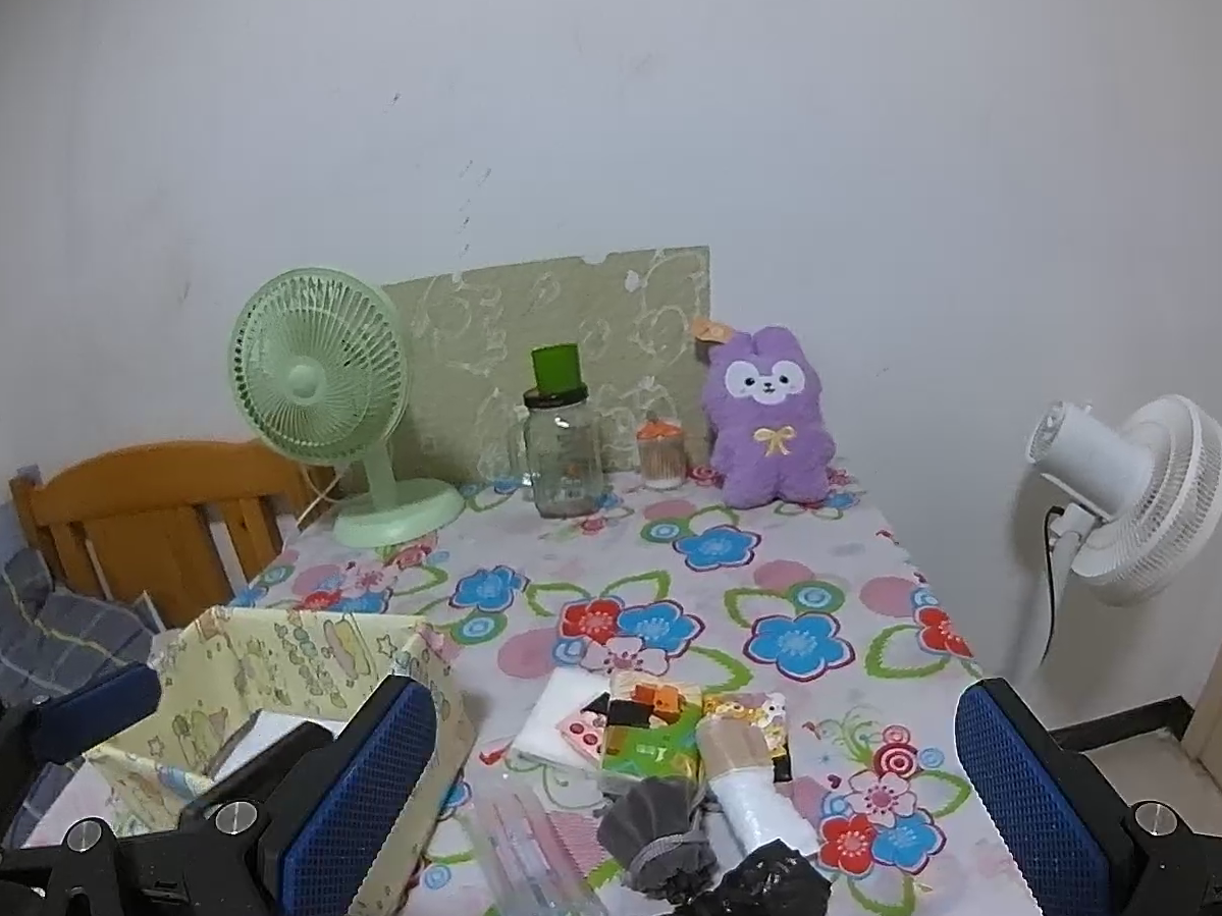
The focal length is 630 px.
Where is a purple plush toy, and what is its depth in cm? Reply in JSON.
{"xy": [776, 451], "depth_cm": 66.5}
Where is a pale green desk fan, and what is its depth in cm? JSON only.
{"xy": [317, 345], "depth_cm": 52.2}
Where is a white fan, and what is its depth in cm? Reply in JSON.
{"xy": [1149, 483], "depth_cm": 61.5}
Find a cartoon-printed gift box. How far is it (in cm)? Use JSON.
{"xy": [237, 662], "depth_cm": 35.2}
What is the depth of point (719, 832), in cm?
29.9
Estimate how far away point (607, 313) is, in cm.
74.6
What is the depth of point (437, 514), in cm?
70.1
